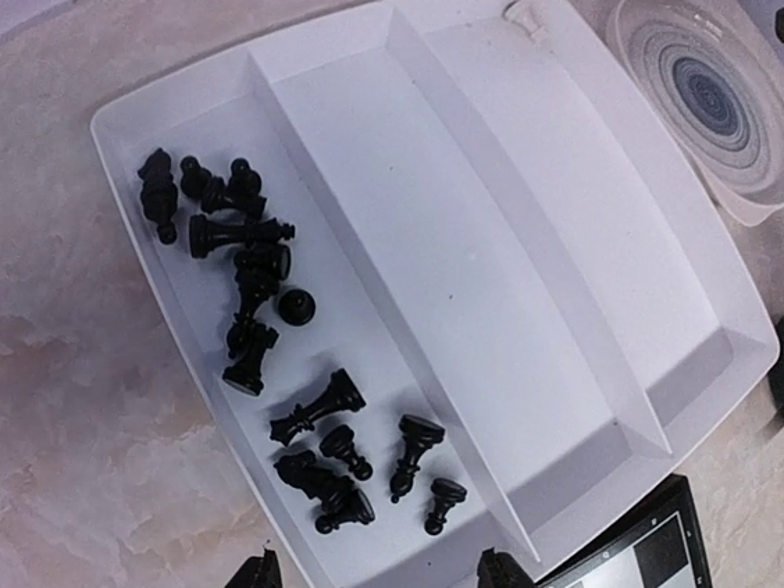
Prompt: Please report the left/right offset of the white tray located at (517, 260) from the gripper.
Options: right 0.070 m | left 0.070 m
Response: right 0.070 m

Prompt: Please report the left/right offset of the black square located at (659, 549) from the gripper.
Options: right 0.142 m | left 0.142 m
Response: right 0.142 m

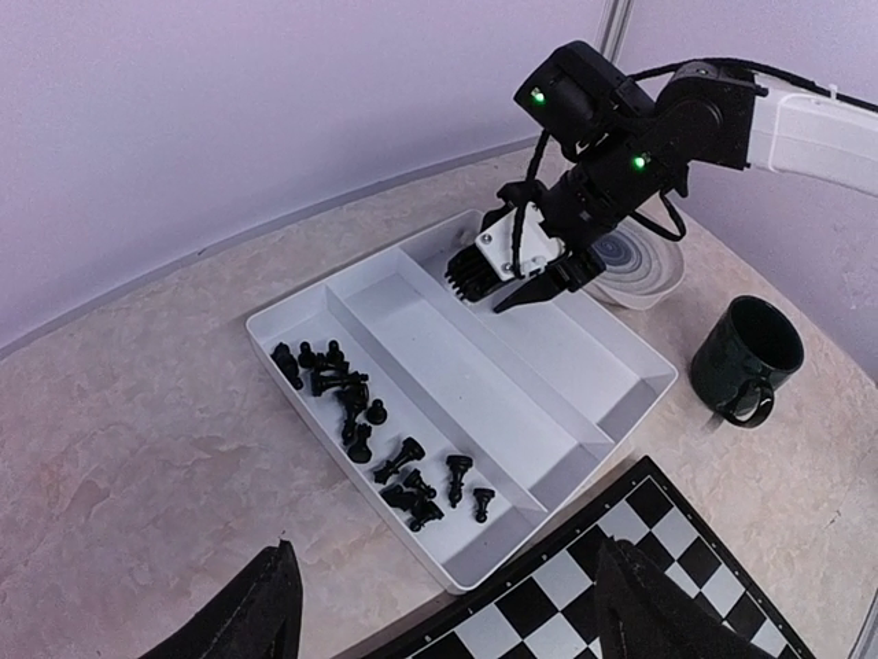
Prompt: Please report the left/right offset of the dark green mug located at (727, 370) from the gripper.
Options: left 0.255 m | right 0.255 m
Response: right 0.255 m

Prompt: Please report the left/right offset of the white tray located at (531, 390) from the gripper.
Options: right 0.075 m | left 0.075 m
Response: right 0.075 m

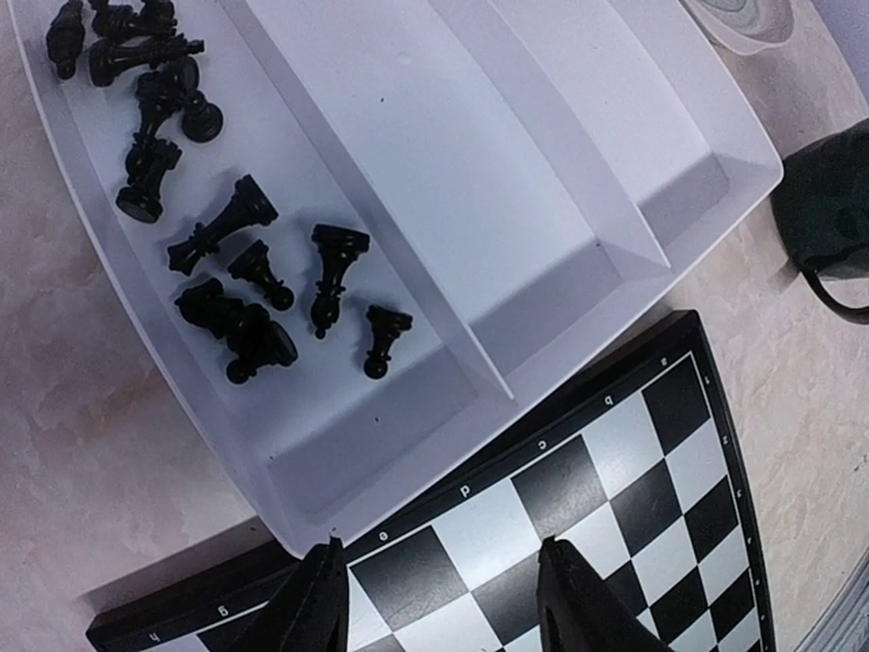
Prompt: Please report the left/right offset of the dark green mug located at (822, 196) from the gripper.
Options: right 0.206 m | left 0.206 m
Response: right 0.206 m

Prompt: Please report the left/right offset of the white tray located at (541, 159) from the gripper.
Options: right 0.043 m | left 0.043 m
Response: right 0.043 m

